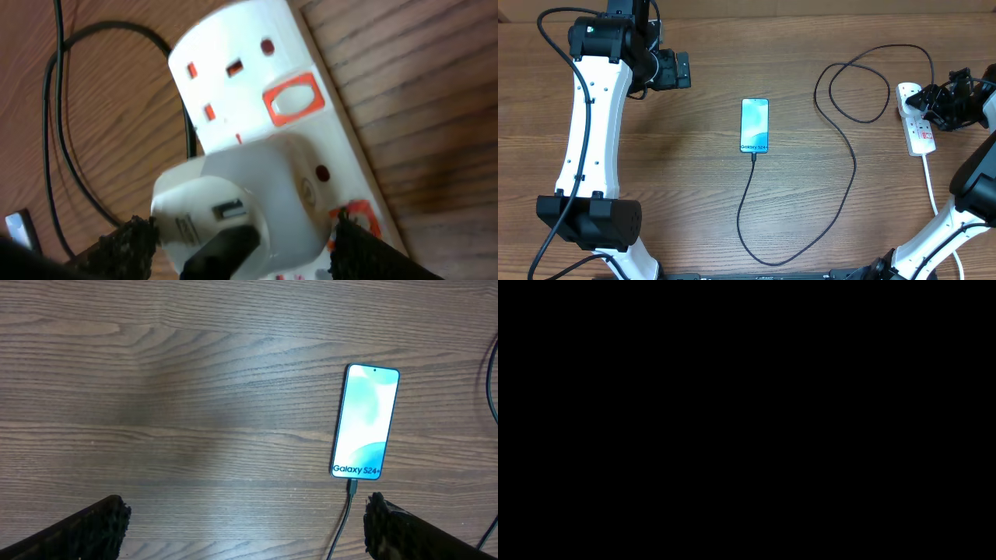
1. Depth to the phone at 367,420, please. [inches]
13.6 inches
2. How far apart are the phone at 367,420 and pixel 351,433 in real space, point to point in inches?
1.1 inches
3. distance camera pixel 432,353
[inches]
13.8 inches
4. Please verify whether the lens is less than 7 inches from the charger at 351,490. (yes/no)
No
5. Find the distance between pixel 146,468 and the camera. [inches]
12.9 inches
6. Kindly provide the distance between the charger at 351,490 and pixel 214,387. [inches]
9.5 inches
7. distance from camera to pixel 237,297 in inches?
12.2 inches
